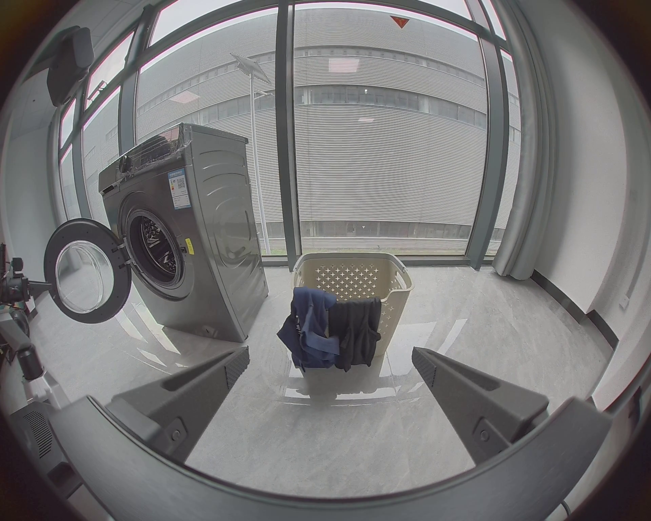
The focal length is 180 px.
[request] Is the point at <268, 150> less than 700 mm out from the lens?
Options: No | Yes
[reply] No
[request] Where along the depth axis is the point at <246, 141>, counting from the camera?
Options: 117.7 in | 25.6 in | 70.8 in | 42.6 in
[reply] 25.6 in
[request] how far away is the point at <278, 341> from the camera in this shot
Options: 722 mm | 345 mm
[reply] 722 mm
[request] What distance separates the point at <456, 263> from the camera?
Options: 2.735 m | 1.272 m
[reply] 1.272 m
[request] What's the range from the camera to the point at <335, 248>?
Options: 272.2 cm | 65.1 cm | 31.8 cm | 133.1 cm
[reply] 133.1 cm
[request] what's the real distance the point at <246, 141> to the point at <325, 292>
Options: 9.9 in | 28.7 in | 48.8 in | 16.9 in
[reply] 28.7 in
